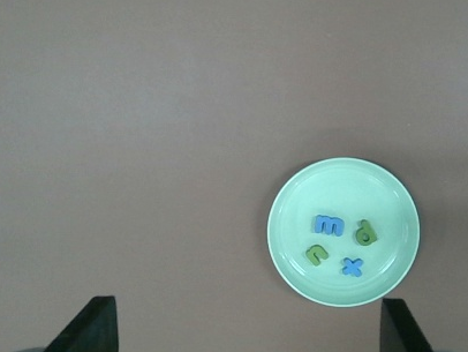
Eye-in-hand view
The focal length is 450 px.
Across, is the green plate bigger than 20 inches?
No
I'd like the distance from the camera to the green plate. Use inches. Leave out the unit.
24.1
